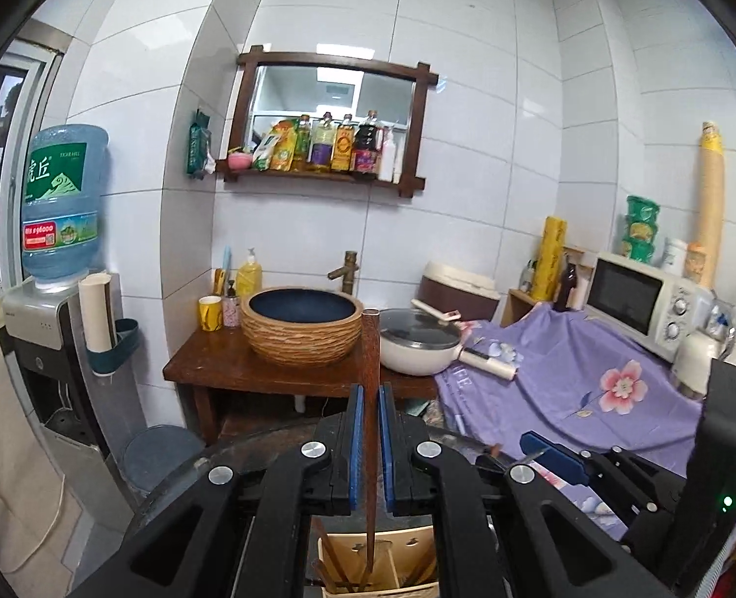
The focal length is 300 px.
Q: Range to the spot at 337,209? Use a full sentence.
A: The distance from the camera to the spot at 337,209 is 42.7 inches.
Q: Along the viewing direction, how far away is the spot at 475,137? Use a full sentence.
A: Relative to the camera, the spot at 475,137 sits at a depth of 41.8 inches.
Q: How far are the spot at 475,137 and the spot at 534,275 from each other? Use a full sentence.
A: Going straight from the spot at 475,137 to the spot at 534,275 covers 25.1 inches.
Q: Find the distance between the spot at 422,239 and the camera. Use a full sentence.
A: The camera depth at the spot at 422,239 is 45.8 inches.
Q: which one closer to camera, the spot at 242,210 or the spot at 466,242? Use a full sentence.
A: Between the spot at 242,210 and the spot at 466,242, the one closer to the camera is the spot at 242,210.
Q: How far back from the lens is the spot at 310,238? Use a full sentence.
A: Along the camera's viewing axis, the spot at 310,238 is 43.3 inches out.
